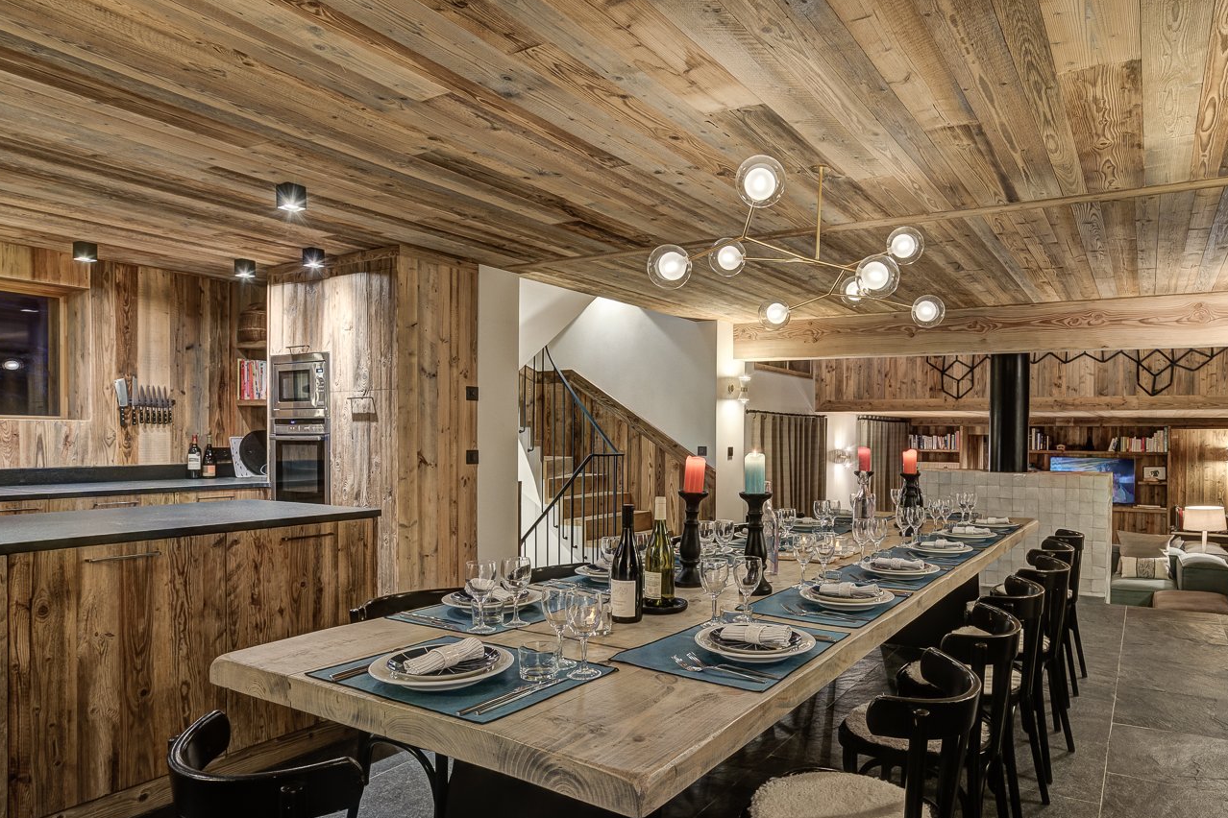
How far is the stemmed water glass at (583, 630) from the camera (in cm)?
165.1
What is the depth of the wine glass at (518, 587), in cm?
199.1
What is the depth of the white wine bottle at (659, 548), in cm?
220.5
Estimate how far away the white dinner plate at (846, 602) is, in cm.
221.9
